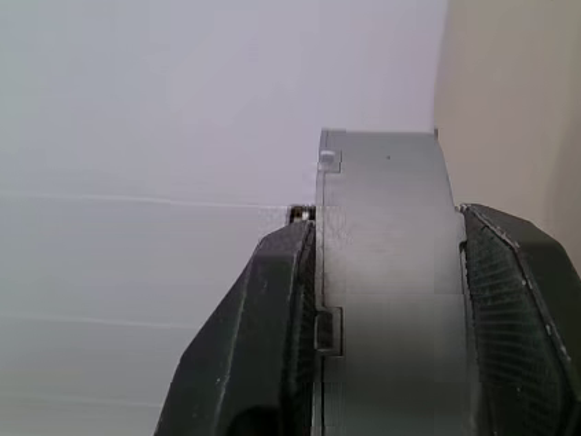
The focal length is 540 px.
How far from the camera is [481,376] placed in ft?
0.270

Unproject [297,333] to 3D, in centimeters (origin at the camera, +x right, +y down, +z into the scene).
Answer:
(0.1, 1.4, 7.0)

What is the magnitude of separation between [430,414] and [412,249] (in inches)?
1.03

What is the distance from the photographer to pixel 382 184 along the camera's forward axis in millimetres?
103

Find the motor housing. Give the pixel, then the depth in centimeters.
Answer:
(379, 307), 8.7 centimeters

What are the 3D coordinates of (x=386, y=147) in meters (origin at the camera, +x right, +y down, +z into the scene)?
(0.020, -0.015, 0.113)

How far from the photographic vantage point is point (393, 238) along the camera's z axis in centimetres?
9.3

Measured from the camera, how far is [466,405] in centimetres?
8.4

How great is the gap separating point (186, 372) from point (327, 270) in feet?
0.100

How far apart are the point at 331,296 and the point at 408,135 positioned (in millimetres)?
45

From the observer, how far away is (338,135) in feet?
0.385

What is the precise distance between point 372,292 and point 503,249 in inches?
0.87

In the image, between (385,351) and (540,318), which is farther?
(385,351)

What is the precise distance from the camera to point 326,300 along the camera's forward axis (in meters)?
0.088

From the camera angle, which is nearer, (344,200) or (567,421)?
(567,421)

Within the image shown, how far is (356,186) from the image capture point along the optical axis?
0.103m

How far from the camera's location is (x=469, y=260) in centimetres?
8.9
